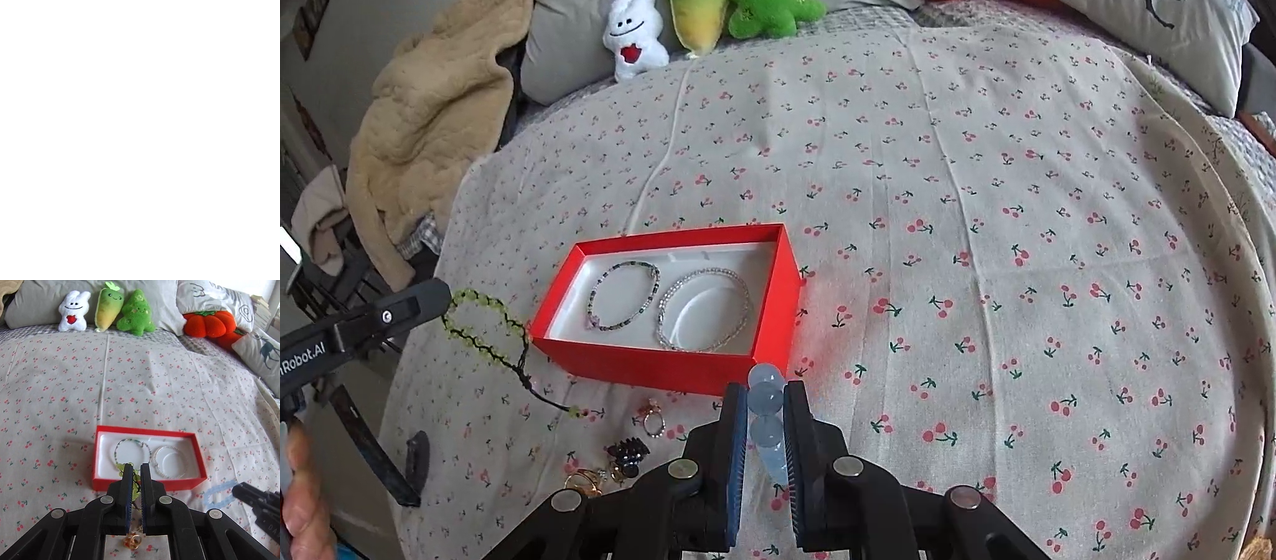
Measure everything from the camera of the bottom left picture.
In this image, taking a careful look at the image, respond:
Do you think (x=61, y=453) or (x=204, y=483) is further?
(x=204, y=483)

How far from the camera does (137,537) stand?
19.9cm

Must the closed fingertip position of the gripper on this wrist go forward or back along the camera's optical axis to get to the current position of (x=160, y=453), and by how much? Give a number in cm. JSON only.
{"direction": "forward", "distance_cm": 13.9}

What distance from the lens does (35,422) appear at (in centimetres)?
27.6

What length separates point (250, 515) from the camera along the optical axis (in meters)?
0.239

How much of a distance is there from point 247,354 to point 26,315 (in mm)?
1116

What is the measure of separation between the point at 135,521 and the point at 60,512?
7.64 inches

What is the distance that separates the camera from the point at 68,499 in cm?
21.0

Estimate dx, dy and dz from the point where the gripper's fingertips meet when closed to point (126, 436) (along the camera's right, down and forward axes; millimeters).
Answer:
(-22, -11, 139)

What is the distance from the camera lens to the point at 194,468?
258 mm

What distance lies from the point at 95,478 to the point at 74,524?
0.149 meters

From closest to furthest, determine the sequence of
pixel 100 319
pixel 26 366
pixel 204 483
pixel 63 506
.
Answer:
pixel 63 506 → pixel 204 483 → pixel 26 366 → pixel 100 319

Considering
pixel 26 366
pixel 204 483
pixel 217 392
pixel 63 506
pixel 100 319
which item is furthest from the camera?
pixel 100 319

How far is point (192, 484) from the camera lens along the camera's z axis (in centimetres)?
24.6

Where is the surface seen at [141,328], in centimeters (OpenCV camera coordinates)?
(0.7, -38.1, 58.4)

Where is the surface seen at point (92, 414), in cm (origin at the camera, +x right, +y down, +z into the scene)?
(-9.9, -1.1, 32.0)

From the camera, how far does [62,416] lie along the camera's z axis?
302 millimetres

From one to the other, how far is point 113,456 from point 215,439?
0.256m

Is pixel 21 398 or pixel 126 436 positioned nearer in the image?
pixel 126 436

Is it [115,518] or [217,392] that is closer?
[115,518]

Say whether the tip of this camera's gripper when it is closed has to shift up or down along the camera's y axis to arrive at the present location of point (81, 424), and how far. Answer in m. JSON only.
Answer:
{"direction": "up", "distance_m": 0.029}

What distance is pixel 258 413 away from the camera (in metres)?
0.471

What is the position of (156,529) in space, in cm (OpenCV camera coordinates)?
(0.8, 5.2, 6.2)

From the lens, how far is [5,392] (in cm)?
30.4

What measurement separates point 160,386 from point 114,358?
156 mm

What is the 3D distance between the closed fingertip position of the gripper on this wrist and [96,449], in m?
0.120
